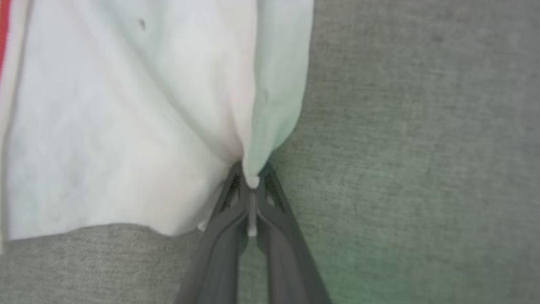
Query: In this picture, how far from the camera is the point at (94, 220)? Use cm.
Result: I'd estimate 8.9 cm.
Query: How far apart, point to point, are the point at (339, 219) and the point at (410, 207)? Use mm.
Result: Around 23 mm, point to point.
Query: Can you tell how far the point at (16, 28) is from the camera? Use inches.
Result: It's roughly 3.1 in from the lens.
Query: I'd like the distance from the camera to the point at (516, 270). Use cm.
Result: Roughly 9.9 cm.
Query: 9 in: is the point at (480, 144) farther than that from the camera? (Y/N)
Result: N
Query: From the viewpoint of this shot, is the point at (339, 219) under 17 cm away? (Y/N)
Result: Y
